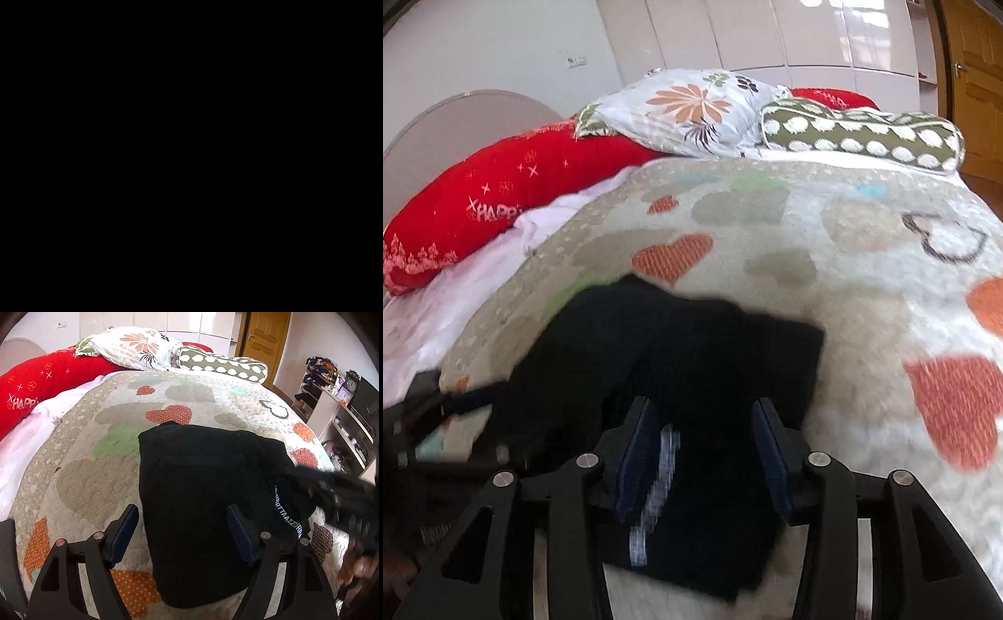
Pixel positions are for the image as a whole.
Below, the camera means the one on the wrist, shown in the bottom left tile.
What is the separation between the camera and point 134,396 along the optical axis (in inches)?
12.38

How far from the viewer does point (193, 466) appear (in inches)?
5.35

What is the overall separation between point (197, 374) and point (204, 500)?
0.529m

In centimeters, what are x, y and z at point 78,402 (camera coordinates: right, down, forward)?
(-27.8, -17.3, 29.2)

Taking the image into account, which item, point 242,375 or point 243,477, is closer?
point 243,477

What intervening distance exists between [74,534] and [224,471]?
180mm

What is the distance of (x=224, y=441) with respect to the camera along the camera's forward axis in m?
0.158

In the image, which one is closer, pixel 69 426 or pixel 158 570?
pixel 158 570

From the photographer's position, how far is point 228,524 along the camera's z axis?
0.107 m

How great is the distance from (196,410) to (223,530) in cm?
25.3

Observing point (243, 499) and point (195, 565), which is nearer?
point (195, 565)

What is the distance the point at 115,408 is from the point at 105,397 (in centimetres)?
7.7

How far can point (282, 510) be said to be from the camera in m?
0.121

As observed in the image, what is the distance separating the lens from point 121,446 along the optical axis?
0.689 ft

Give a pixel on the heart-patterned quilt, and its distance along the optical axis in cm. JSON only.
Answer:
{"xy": [94, 483], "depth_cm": 16.6}

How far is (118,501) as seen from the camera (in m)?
0.154

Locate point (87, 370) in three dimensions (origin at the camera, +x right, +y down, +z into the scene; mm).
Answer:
(-373, -377, 386)

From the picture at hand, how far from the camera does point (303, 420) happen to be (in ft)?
4.793
